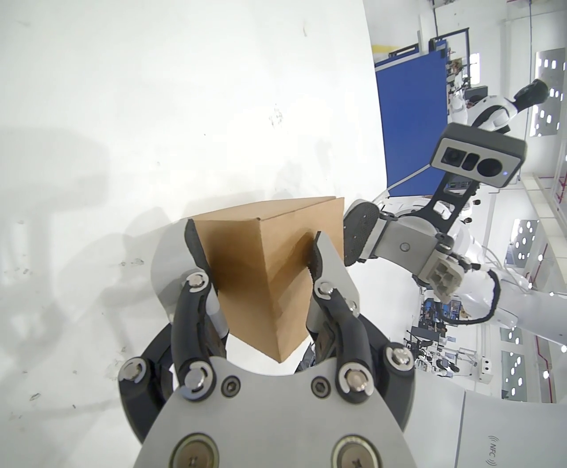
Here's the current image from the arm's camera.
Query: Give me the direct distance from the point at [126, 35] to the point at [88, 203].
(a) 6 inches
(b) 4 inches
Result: b
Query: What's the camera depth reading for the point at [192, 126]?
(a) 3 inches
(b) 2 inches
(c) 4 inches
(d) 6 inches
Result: d
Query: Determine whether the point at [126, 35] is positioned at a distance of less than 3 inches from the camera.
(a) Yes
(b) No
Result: b
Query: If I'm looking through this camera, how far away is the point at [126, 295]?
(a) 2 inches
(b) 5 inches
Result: b
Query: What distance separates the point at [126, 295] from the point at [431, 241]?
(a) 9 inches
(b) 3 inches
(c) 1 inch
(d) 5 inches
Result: a
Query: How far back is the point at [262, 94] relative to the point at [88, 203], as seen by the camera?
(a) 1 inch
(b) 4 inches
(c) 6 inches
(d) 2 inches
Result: b
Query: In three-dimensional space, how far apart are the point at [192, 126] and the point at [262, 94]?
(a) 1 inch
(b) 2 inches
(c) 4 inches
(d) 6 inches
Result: c
